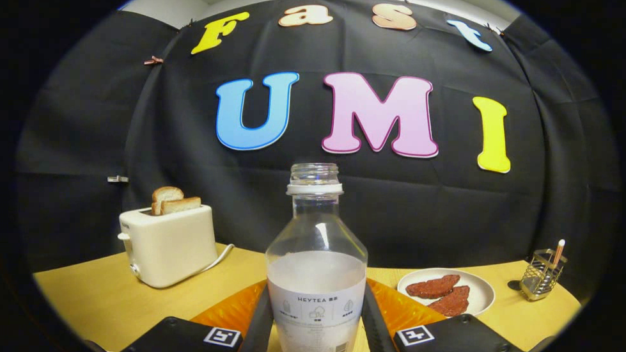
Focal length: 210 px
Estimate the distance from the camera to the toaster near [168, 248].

12.5 inches

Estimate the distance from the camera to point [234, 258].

18.9 inches

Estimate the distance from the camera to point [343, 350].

3.6 inches

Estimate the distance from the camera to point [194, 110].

28.6 inches

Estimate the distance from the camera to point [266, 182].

25.0 inches

